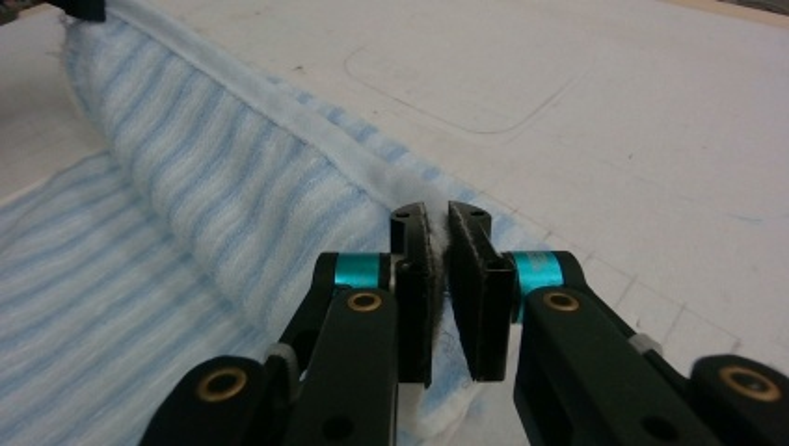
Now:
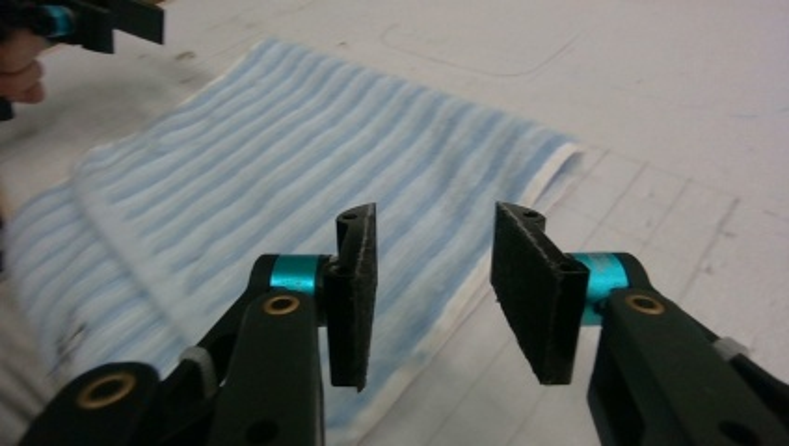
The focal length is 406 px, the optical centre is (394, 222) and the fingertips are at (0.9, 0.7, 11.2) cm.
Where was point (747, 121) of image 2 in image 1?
[749, 226]
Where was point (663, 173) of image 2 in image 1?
[654, 294]
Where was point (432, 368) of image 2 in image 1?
out of view
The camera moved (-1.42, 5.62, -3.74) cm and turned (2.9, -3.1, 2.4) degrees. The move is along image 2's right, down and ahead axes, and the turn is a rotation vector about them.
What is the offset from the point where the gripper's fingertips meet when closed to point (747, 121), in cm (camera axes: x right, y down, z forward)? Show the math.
In image 1: (749, 226)
Lens distortion: small
With the camera's turn undone = (749, 226) rotated by (-2.9, 3.1, -2.4) degrees = (790, 231)
Parallax in y = 231 − 121 = 110 px
Pixels from centre = 231 − 222 = 9 px
Depth = (focal length × move down − pixels from centre × move ahead) ÷ parallax = (406 × 5.62 − 9 × (-3.74)) ÷ 110 = (2281.72 − (-33.66)) ÷ 110 = 2315.38 ÷ 110 = 21.0 cm
Right of the camera ≈ 18.5 cm
Down from the camera ≈ -5.3 cm
Offset = (right, down, depth) − fingertips = (18.5, -5.3, 21.0) − (0.9, 0.7, 11.2) = (17.6, -6.0, 9.8) cm
Between the fingers? no
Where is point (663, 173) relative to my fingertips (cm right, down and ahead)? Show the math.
In image 1: (654, 294)
Lens distortion: small
With the camera's turn undone = (654, 294) rotated by (-2.9, 3.1, -2.4) degrees = (692, 307)
Parallax in y = 307 − 173 = 134 px
Pixels from centre = 307 − 222 = 85 px
Depth = (focal length × move down − pixels from centre × move ahead) ÷ parallax = (406 × 5.62 − 85 × (-3.74)) ÷ 134 = (2281.72 − (-317.9)) ÷ 134 = 2599.62 ÷ 134 = 19.4 cm
Right of the camera ≈ 13.0 cm
Down from the camera ≈ -2.4 cm
Offset = (right, down, depth) − fingertips = (13.0, -2.4, 19.4) − (0.9, 0.7, 11.2) = (12.1, -3.1, 8.2) cm
Between the fingers? no
